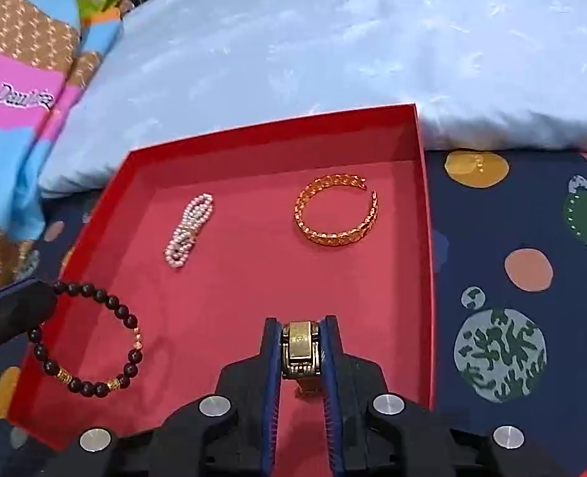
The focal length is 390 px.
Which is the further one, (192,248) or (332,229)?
(192,248)

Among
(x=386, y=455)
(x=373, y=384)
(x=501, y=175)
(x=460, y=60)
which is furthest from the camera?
(x=460, y=60)

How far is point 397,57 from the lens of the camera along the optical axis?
1.007 ft

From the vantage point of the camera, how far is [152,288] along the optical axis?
27.2cm

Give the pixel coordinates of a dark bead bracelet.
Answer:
[91,340]

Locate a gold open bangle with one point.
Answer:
[336, 208]

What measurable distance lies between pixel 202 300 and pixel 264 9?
427 mm

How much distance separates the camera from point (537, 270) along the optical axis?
0.632ft

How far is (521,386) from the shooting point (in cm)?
15.9

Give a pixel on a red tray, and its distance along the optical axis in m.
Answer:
(230, 303), 0.245 m

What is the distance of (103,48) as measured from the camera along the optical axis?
57.0 centimetres

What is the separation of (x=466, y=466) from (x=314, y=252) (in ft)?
0.62

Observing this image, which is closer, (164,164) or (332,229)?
(332,229)

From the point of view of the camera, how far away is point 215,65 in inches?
15.67

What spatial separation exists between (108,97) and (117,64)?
0.434 feet

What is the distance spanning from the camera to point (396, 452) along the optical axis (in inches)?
2.69

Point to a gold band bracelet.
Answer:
(300, 347)

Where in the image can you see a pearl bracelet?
[190,229]

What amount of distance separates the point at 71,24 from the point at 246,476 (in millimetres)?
715

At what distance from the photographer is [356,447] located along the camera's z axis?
0.07 m

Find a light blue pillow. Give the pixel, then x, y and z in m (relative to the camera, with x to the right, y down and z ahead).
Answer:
[425,32], at (0.127, -0.200, 0.325)

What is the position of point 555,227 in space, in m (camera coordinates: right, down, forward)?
(0.164, -0.006, 0.205)

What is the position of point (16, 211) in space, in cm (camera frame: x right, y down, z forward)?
(-31.7, -3.0, 36.2)
